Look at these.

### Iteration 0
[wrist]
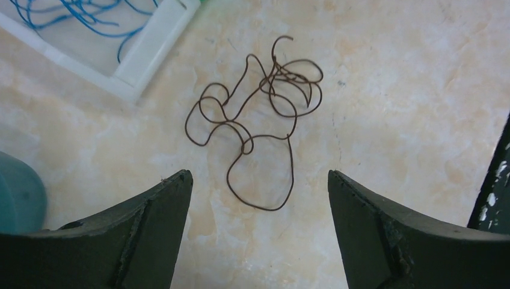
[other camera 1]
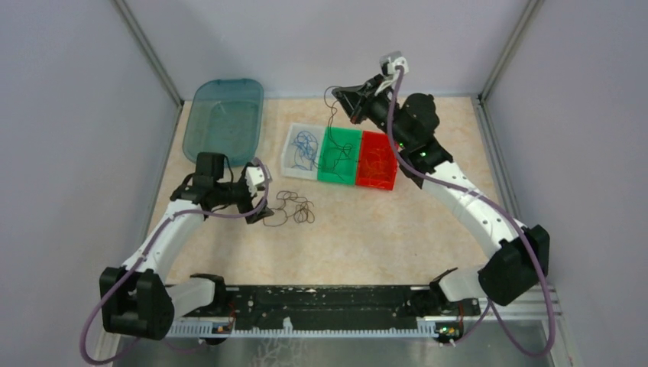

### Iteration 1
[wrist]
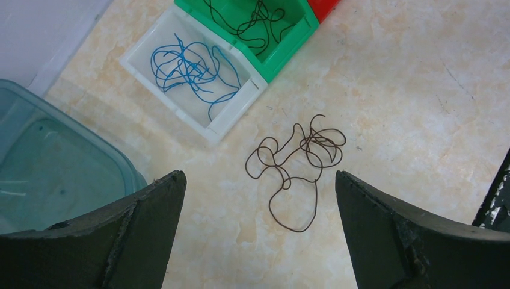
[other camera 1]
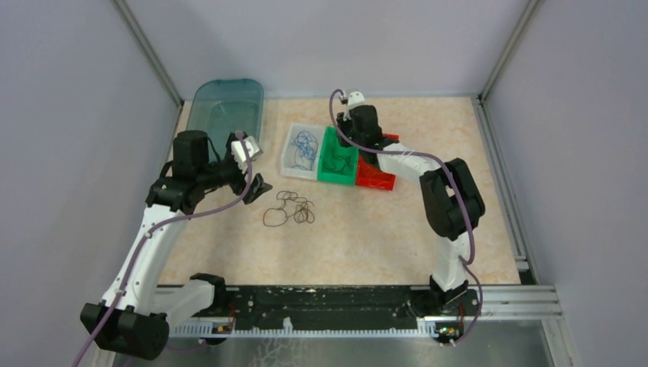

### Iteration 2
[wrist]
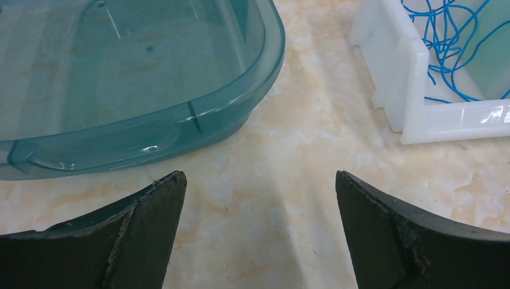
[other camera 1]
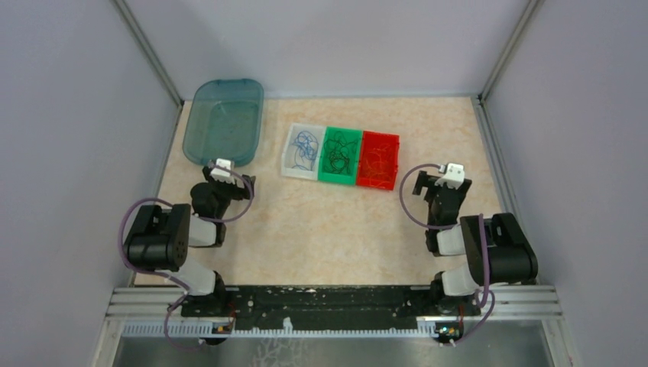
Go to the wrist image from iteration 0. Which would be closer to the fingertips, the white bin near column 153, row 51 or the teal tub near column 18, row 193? The white bin.
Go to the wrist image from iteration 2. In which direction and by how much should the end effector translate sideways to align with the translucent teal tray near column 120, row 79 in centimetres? Left 15.3 centimetres.
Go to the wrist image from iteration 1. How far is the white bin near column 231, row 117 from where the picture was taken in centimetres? 37.6 centimetres.
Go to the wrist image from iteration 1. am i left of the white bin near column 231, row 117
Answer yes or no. No.
